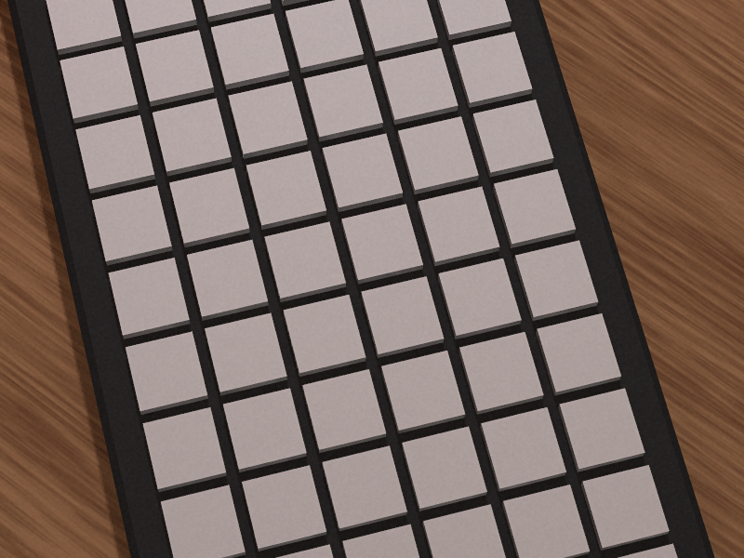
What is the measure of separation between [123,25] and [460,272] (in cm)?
10.6

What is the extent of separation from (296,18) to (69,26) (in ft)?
0.184

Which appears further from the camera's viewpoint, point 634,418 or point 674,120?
point 674,120

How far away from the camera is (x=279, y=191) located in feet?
1.601

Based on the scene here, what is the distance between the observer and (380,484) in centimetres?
46.5

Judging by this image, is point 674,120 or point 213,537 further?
point 674,120

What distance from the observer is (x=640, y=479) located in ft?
1.532

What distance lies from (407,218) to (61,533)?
11.1cm

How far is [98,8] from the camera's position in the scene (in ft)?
1.649

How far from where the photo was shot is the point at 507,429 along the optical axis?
1.542 ft

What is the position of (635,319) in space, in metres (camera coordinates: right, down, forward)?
(0.063, 0.010, 0.484)

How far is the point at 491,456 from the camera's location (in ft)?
1.535

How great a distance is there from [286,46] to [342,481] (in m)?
0.112

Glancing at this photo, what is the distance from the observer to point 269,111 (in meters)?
0.495

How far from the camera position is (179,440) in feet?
1.532

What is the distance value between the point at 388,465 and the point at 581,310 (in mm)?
61

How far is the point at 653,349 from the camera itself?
19.50 inches

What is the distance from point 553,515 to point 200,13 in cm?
15.3

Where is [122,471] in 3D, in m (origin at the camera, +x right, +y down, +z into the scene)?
(-0.058, 0.045, 0.467)

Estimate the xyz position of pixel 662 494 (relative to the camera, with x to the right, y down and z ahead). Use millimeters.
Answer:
(67, 50, 469)
